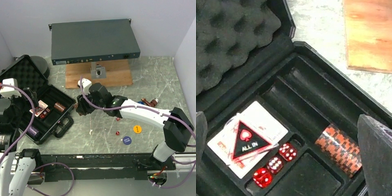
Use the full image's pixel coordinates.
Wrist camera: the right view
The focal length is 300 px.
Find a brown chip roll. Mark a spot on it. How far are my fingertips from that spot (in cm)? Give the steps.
Where the fingertips would meet: at (280, 121), depth ≈ 14.9 cm
Brown chip roll: at (339, 149), depth ≈ 39.7 cm
Ahead = object depth - fingertip depth = 39.7 - 14.9 = 24.8 cm
Right of the fingertips ≈ 6.8 cm
Down from the fingertips ≈ 6.8 cm
Distance = √(ahead² + right² + down²) = √(24.8² + 6.8² + 6.8²) = 26.6 cm
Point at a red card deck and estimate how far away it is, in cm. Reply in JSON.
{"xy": [264, 120], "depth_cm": 42.2}
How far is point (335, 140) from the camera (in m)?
0.40
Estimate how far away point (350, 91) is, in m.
0.45
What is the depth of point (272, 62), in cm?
43.6
